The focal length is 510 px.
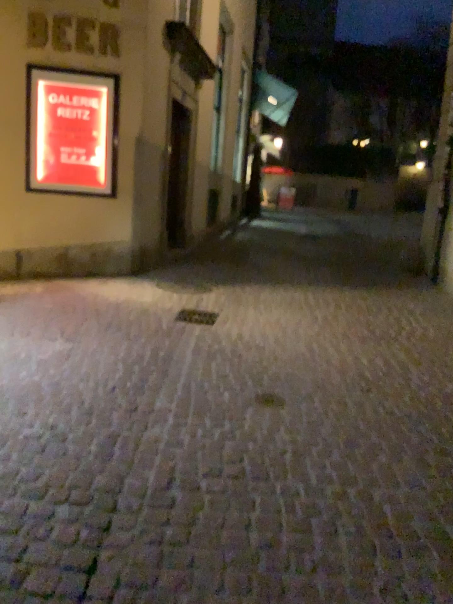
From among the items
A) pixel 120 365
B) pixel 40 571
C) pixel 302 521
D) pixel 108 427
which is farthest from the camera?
pixel 120 365

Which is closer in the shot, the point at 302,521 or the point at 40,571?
the point at 40,571

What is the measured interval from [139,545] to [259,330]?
289cm

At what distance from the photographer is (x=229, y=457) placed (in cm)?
244

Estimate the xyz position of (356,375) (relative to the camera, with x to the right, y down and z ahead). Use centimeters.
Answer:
(94, 57, 364)

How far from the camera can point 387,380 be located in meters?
3.57

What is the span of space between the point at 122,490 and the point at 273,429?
93 centimetres

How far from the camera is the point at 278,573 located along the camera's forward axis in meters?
1.74

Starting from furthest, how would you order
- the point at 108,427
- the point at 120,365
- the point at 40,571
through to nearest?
1. the point at 120,365
2. the point at 108,427
3. the point at 40,571

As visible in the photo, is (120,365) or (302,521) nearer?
(302,521)

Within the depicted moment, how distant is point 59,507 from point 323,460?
4.01 feet

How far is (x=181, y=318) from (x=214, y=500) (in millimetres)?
2769

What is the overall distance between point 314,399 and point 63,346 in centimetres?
183

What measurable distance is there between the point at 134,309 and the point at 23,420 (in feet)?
7.86

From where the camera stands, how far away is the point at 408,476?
2.37m

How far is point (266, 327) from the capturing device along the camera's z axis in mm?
4680

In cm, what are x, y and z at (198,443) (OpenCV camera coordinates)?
(-14, 74, 255)

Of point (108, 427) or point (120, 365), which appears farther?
point (120, 365)

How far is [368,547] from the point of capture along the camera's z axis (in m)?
1.88

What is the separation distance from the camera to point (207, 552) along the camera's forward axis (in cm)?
182

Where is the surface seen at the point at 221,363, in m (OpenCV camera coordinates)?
(-0.03, 0.50, 3.73)

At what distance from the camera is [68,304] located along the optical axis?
4.82m

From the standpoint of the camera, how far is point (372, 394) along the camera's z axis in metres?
3.31
